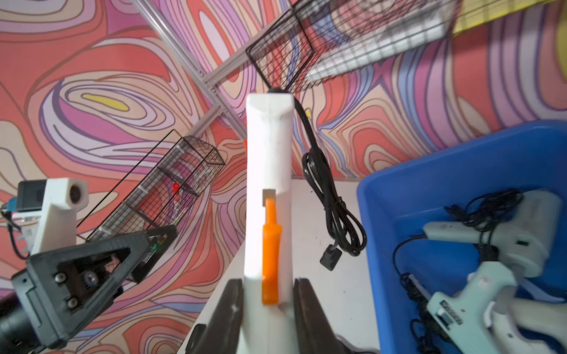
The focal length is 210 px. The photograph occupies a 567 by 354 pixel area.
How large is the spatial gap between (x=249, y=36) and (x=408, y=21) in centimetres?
42.1

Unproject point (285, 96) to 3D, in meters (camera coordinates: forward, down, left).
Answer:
(0.098, -0.036, -0.001)

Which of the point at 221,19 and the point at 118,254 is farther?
the point at 221,19

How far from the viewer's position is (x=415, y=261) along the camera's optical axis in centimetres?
42.9

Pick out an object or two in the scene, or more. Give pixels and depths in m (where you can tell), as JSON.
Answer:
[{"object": "cord", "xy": [331, 214]}, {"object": "white glue gun", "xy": [268, 197], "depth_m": 0.089}]

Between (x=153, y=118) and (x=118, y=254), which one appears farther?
(x=153, y=118)

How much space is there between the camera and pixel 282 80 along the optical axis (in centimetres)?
56.8

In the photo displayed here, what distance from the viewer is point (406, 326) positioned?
33.6 cm

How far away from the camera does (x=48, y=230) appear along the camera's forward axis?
183 mm

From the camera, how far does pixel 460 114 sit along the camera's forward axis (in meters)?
0.421

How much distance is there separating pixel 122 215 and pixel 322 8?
64.3 centimetres

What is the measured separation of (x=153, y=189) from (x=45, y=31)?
0.414 m

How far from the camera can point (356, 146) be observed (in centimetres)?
60.7

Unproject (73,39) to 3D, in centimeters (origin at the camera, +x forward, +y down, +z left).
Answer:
(47.5, -31.9, 52.2)

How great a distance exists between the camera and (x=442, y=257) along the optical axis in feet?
1.349

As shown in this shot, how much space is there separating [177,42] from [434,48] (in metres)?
0.692

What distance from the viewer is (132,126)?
0.561m

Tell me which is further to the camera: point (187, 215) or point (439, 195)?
point (187, 215)
